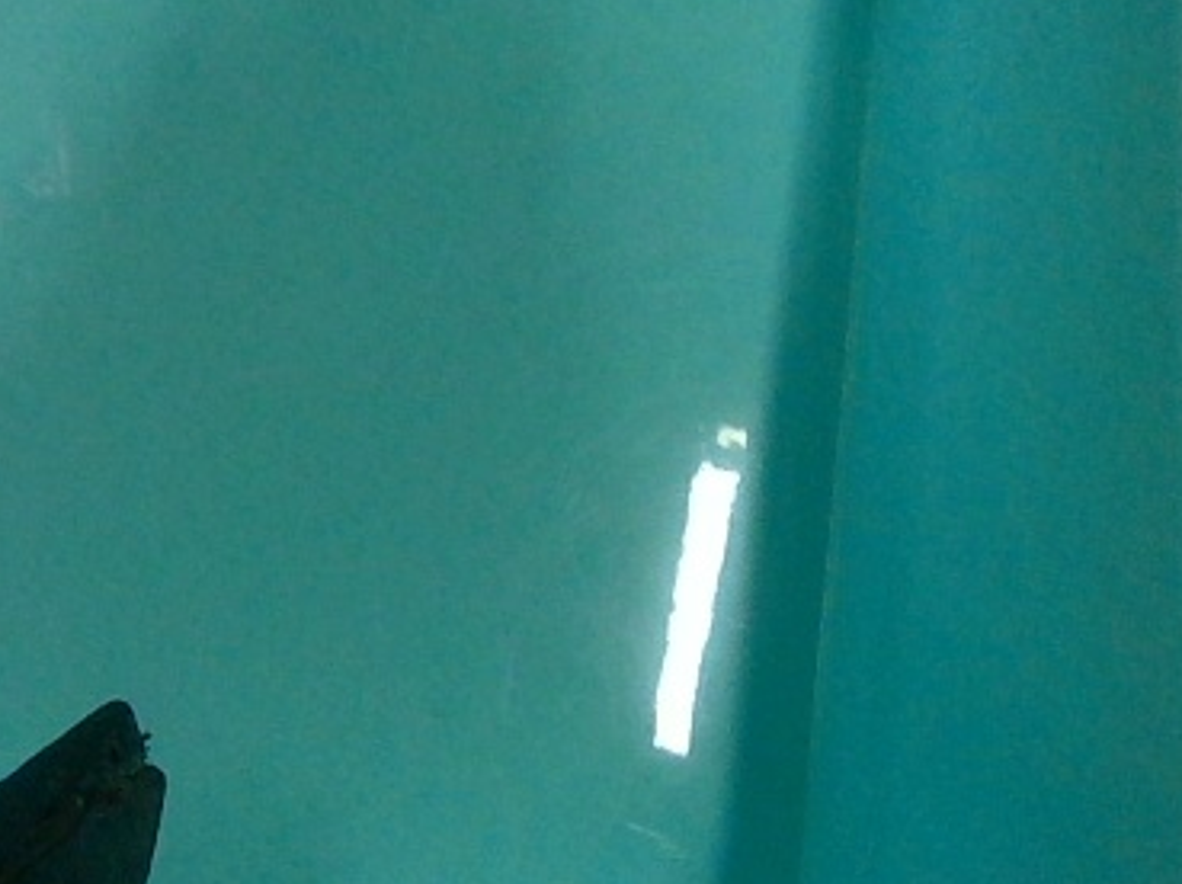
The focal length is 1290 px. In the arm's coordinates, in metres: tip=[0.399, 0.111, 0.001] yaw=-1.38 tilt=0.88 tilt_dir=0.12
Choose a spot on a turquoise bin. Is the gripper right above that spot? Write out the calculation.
Turquoise bin: pixel (466, 238)
Spot straight below the gripper: (574, 834)
Gap right in the image ≈ -0.022 m
Gap up in the image ≈ 0.103 m
Image right, in the arm's axes = (cos(yaw), sin(yaw)) = (cos(-1.38), sin(-1.38)) = (0.190, -0.982)
Image up, in the arm's axes = (-sin(yaw), cos(yaw)) = (0.982, 0.190)
Move = gap right × image right + gap up × image up = -0.022 × (0.190, -0.982) + 0.103 × (0.982, 0.190) = (0.097, 0.041) m
Target = tip + move = (0.399, 0.111) + (0.097, 0.041) = (0.496, 0.152) m
Distance to move = √(0.097² + 0.041²) = 0.105 m
Lined up (within 0.02 m)? 0.105 ≥ 0.02, so no
